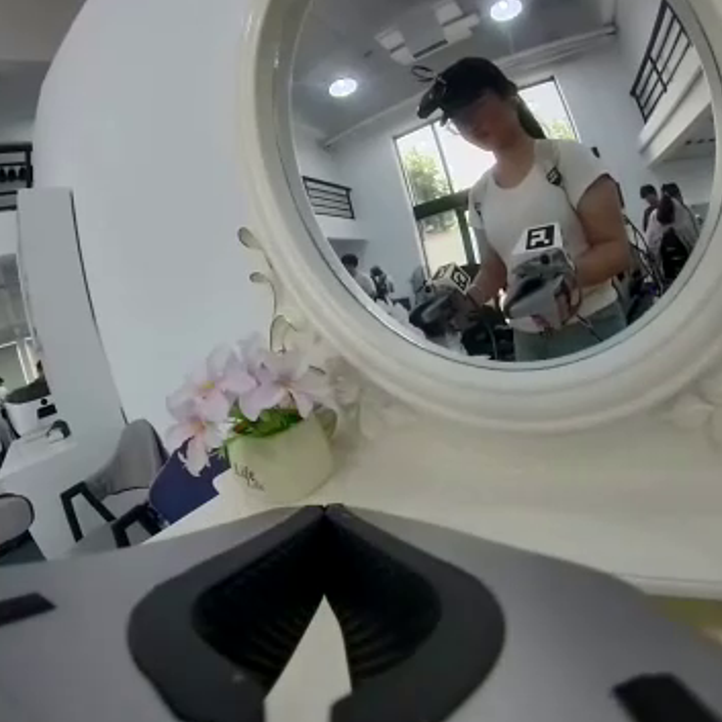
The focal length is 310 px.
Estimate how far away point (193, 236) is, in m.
0.50
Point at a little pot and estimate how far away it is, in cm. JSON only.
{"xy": [279, 461], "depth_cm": 30.5}
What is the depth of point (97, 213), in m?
0.87
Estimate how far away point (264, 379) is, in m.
0.26
